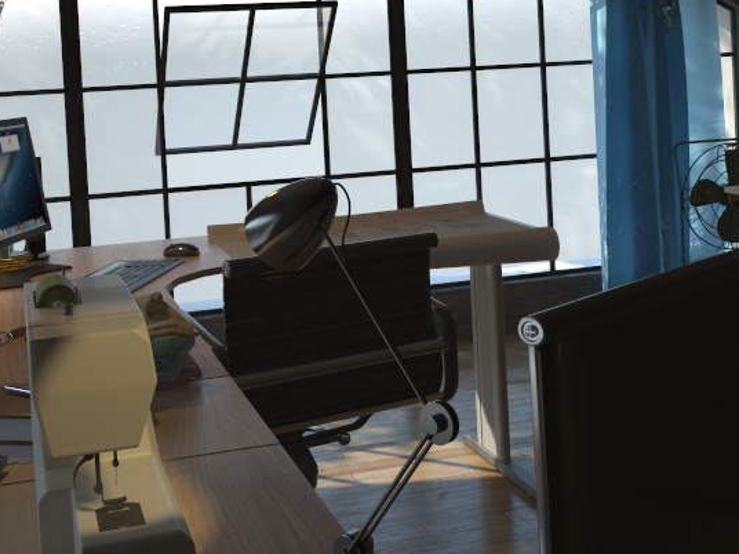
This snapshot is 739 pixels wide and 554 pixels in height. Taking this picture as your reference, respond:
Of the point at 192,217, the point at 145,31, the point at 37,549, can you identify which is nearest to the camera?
the point at 37,549

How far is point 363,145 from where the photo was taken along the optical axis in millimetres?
16777

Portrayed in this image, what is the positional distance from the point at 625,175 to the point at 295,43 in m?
12.5

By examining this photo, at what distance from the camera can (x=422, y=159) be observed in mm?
16268

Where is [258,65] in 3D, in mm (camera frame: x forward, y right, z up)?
(17536, -1622, 3063)

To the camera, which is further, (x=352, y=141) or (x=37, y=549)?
(x=352, y=141)

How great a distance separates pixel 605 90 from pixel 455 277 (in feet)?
45.2

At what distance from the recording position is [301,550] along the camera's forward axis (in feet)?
4.34

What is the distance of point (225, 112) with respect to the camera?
1785 cm

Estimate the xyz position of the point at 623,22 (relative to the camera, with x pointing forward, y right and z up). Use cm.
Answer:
(520, 111, 110)

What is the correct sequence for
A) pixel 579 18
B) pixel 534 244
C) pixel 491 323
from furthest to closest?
pixel 579 18
pixel 491 323
pixel 534 244

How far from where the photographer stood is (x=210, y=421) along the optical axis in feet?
5.88

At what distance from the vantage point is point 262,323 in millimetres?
2516

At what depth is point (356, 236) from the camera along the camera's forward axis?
345cm

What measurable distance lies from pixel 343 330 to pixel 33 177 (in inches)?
43.7

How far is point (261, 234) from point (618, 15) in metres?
4.43

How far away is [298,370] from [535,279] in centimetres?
307

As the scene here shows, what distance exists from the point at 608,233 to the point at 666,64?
30.8 inches

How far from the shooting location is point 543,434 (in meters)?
1.08

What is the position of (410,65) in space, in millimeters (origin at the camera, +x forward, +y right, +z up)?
(16936, 571, 2964)

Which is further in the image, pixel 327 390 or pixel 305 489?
pixel 327 390

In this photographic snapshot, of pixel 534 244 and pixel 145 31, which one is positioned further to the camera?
pixel 145 31

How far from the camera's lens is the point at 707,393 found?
1.29 meters
